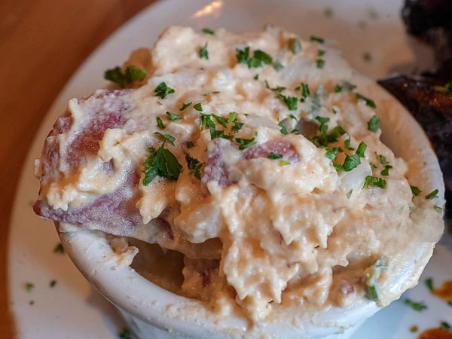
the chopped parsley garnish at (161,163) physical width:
0.7 cm.
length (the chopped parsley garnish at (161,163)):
1.1 cm.
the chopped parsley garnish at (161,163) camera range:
16.7 cm.
